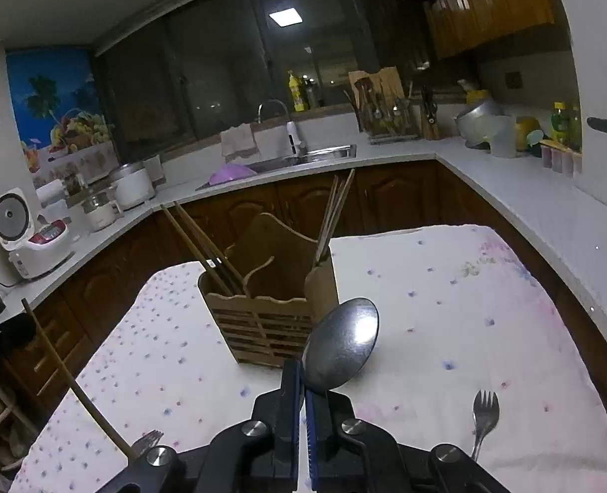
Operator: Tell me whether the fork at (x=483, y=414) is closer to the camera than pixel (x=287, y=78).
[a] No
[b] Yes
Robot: [b] Yes
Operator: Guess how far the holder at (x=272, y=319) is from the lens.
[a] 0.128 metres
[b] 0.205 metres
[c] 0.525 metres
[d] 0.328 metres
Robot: [d] 0.328 metres
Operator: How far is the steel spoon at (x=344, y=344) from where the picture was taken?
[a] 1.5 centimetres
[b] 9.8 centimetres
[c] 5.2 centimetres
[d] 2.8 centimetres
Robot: [b] 9.8 centimetres
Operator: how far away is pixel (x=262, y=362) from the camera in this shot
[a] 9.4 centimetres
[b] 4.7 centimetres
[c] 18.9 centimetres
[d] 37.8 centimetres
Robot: [d] 37.8 centimetres
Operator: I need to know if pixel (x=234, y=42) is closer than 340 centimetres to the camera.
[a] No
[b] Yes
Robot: [b] Yes
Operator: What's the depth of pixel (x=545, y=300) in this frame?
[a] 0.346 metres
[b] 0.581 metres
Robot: [a] 0.346 metres
